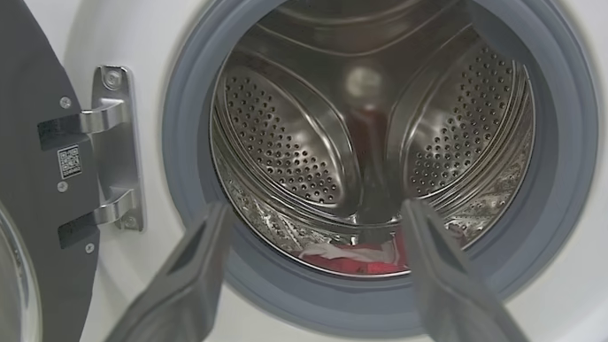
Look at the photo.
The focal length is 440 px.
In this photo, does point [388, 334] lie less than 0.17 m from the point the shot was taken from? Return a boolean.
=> False
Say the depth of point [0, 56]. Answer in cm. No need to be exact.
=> 25
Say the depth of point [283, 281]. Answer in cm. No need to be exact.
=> 42
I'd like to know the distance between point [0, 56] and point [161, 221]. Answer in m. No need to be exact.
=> 0.18
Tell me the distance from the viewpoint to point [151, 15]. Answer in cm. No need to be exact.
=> 33
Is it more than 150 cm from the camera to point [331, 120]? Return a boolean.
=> False
